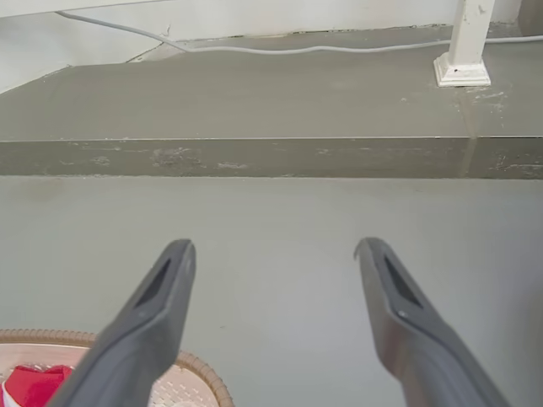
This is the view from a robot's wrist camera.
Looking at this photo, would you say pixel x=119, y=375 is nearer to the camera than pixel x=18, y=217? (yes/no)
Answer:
Yes.
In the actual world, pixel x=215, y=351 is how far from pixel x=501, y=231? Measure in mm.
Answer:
372 millimeters.
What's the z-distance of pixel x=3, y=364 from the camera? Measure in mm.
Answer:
354 millimeters.
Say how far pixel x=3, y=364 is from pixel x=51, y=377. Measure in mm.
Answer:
46 millimeters.
